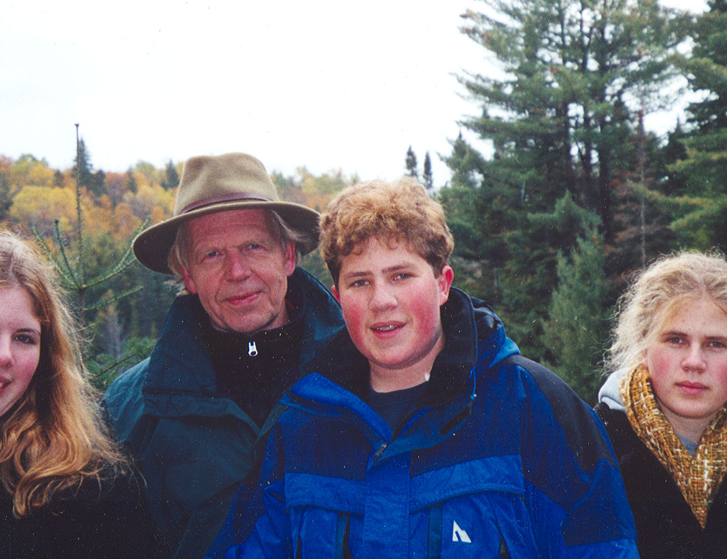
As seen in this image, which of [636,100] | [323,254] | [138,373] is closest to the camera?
[323,254]

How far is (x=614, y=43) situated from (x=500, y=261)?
8901 mm

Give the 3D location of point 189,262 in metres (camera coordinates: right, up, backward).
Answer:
(-0.85, 0.08, -3.21)

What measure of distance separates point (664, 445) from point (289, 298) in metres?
1.74

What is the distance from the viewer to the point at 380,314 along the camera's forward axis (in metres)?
2.17

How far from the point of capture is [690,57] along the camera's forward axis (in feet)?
53.3

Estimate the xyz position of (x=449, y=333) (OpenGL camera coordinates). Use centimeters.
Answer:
(28, -18, -222)

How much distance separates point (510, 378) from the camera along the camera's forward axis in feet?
6.88

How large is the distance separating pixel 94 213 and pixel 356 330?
20501mm

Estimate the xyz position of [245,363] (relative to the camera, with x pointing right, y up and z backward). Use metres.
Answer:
(-0.54, -0.38, -3.01)

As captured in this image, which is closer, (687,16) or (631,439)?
(631,439)

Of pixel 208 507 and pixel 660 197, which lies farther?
pixel 660 197

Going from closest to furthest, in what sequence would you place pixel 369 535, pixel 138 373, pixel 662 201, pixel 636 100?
1. pixel 369 535
2. pixel 138 373
3. pixel 662 201
4. pixel 636 100

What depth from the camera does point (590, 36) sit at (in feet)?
79.0

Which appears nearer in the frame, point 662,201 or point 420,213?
point 420,213

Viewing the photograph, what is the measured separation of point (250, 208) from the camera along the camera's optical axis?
316 centimetres

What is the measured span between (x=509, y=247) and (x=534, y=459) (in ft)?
79.3

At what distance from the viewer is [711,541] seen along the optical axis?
252 cm

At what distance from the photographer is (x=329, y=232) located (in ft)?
7.55

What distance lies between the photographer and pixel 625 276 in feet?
61.0

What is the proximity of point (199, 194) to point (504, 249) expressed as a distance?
24506 millimetres

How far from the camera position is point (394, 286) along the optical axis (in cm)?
218

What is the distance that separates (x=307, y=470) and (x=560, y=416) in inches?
31.0
